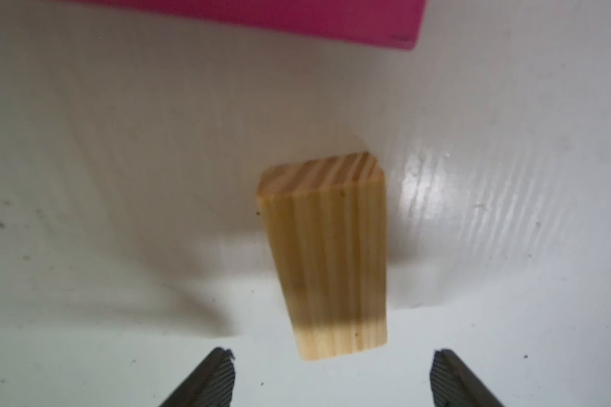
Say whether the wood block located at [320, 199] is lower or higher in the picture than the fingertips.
higher
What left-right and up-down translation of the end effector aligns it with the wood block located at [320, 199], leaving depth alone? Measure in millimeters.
3 to the left and 61 up
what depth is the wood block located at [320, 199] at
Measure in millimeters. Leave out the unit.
61
